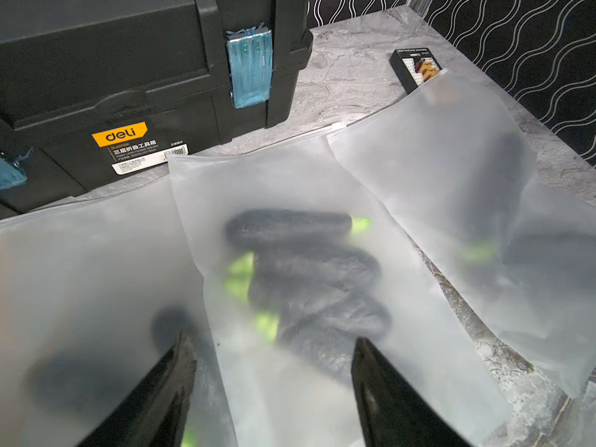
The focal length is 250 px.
Tell me the distance from the viewpoint to the point at <56, 129>. (Unit: inches)
Answer: The camera is 7.5 inches from the point at <56, 129>.
Tell me the distance from the viewpoint to the black toolbox seen at <76, 77>. (Unit: inches)
Answer: The camera is 6.9 inches from the black toolbox seen at <76, 77>.
Tell me the distance from the viewpoint to the small black card seen at <415, 63>. (Unit: inches)
Answer: The camera is 16.9 inches from the small black card seen at <415, 63>.
Tell me the distance from the viewpoint to the point at <284, 157>. (Unit: inches)
Answer: The camera is 13.0 inches from the point at <284, 157>.
Tell me the distance from the viewpoint to the point at <308, 193>. (Unit: inches)
Answer: The camera is 12.5 inches from the point at <308, 193>.
Tell me the distance from the viewpoint to the point at <53, 378>. (Unit: inches)
Answer: The camera is 8.1 inches from the point at <53, 378>.
